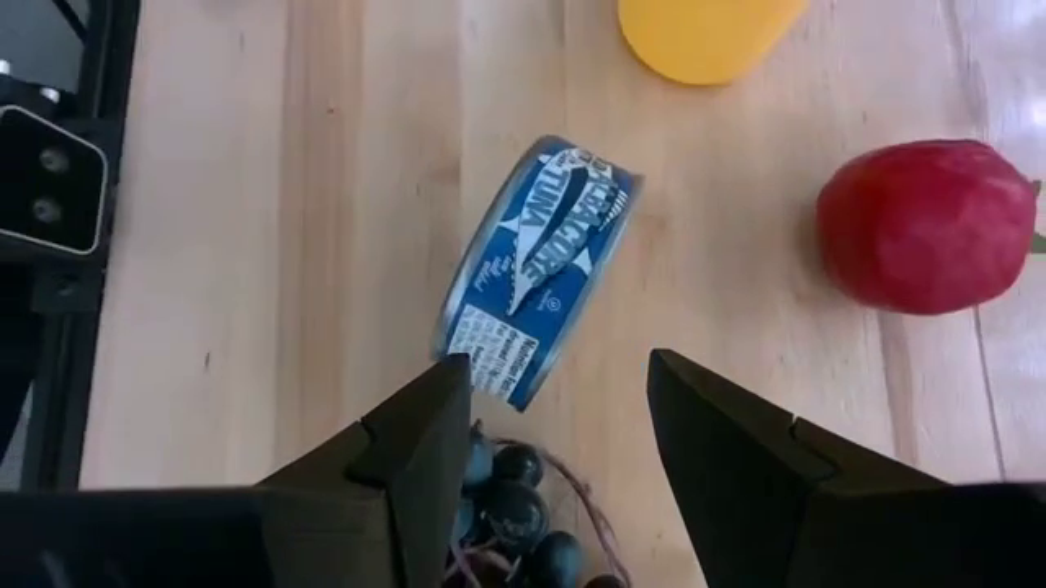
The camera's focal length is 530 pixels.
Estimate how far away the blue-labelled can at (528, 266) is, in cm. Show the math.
Actual size ≈ 3.3 cm
Edges: (472, 237), (585, 296)
Size in the image = √((585 − 472)² + (296 − 237)²) = 127 px
Distance = focal length × actual size / size in the image = 530 × 3.3 / 127 = 13.8 cm
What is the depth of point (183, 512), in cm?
3.4
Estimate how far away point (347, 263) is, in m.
0.216
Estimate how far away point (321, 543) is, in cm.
4.3
